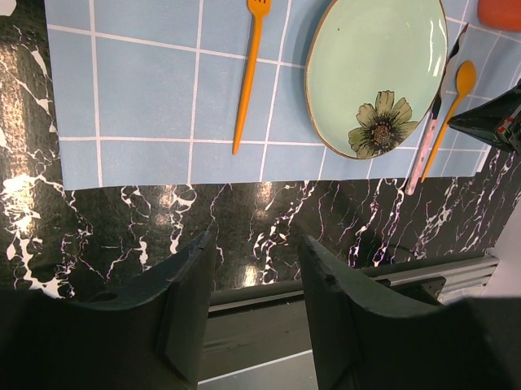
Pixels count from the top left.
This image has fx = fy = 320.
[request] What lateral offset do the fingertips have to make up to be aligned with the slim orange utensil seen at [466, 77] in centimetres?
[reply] 28.3cm to the right.
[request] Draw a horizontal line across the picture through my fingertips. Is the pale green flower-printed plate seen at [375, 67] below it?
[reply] No.
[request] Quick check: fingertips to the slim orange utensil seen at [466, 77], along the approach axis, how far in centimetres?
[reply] 33.0cm.
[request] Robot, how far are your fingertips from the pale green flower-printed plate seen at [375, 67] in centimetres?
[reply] 30.0cm.
